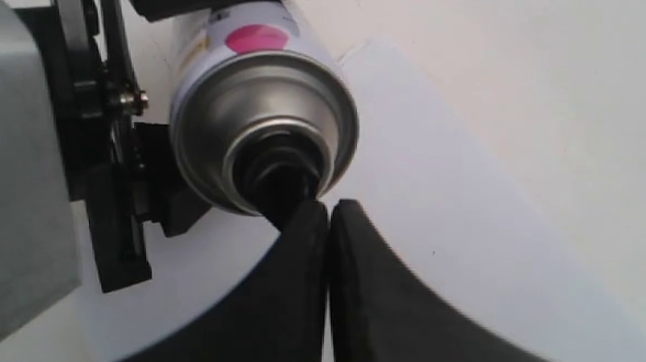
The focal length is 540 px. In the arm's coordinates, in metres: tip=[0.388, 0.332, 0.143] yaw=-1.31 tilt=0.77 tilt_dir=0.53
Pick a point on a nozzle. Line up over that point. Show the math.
Nozzle: at (280, 174)
Spot straight below the gripper: (397, 304)
Gap right in the image ≈ -0.015 m
Gap up in the image ≈ 0.025 m
Image right, in the arm's axes = (cos(yaw), sin(yaw)) = (cos(-1.31), sin(-1.31)) = (0.258, -0.966)
Image up, in the arm's axes = (-sin(yaw), cos(yaw)) = (0.966, 0.258)
Move = gap right × image right + gap up × image up = -0.015 × (0.258, -0.966) + 0.025 × (0.966, 0.258) = (0.020, 0.021) m
New position = tip + move = (0.388, 0.332) + (0.020, 0.021) = (0.408, 0.353) m
Distance to move = √(0.020² + 0.021²) = 0.029 m
Lined up before moving (within 0.02 m)? 0.029 ≥ 0.02, so no
